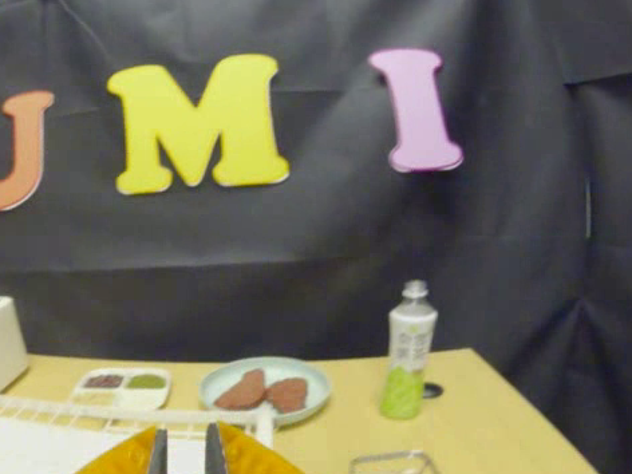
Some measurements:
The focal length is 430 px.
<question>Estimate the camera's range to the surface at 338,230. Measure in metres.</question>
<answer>Its depth is about 0.868 metres.</answer>
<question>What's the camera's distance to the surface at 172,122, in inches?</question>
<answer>Somewhere near 32.4 inches.</answer>
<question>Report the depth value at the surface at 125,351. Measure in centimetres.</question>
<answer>It's 83.9 centimetres away.</answer>
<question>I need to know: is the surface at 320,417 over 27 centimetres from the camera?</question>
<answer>yes</answer>
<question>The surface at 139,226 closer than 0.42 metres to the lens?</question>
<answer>no</answer>
